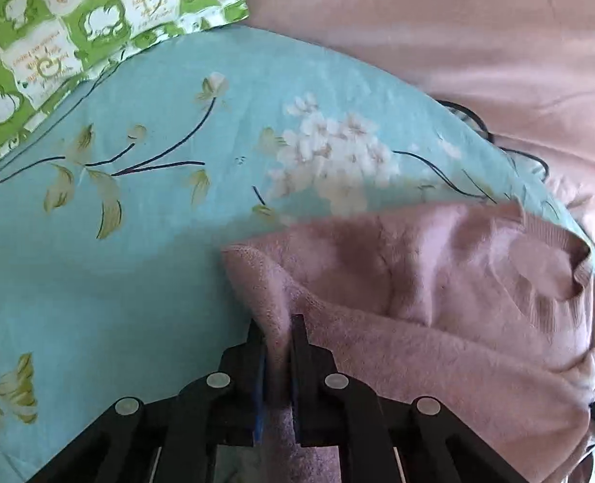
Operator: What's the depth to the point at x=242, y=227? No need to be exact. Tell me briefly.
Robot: Maybe 13 cm.
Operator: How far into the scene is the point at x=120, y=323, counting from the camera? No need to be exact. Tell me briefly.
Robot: Roughly 11 cm.
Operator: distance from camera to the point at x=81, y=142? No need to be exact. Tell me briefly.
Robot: About 12 cm from the camera.
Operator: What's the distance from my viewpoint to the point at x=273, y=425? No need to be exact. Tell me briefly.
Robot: 9 cm, roughly.
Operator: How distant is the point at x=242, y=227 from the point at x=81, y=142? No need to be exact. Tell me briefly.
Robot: 10 cm
